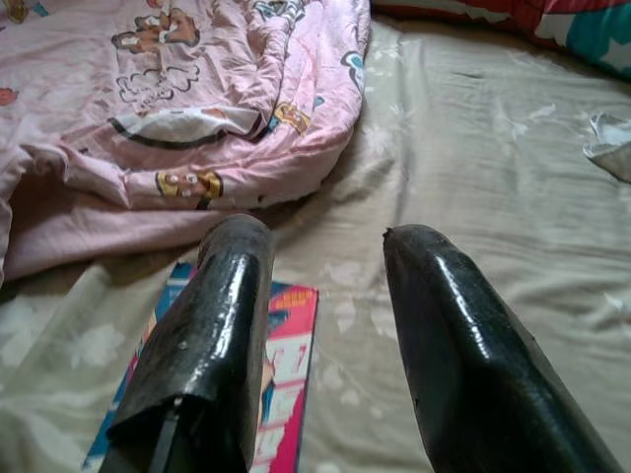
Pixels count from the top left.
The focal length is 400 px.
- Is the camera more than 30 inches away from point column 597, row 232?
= no
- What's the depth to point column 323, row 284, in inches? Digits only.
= 16.2
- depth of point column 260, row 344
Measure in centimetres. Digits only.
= 7.2
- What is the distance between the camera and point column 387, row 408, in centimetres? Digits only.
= 32.5
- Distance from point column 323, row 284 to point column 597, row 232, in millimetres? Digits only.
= 355
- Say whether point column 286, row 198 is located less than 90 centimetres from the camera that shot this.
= yes
